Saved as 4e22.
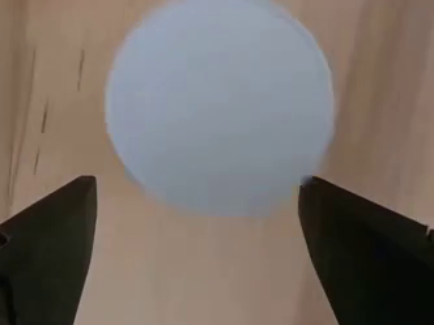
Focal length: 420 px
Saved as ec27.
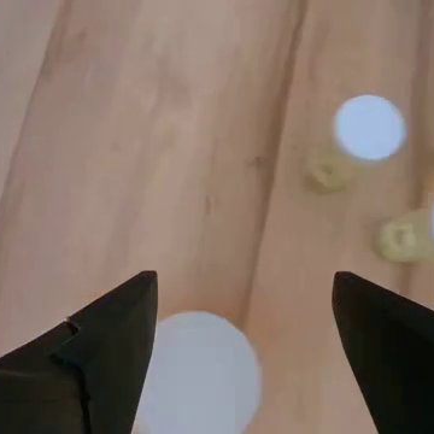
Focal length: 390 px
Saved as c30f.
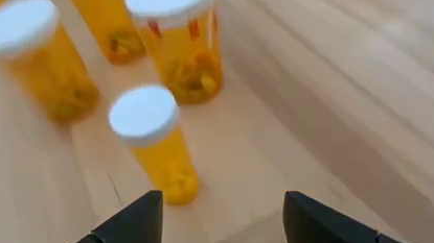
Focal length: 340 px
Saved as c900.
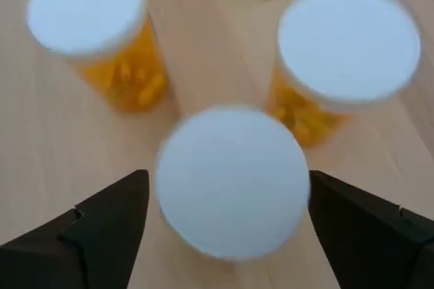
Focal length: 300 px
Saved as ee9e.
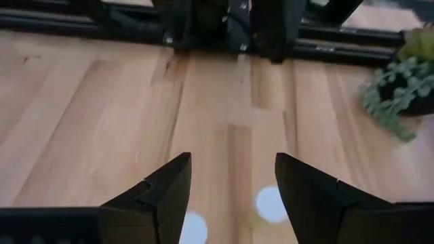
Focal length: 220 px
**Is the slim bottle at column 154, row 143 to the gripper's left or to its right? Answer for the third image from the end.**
left

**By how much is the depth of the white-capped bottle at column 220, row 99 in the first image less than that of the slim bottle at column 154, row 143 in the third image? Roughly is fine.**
2 in

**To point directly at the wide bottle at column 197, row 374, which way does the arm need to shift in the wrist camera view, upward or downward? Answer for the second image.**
down

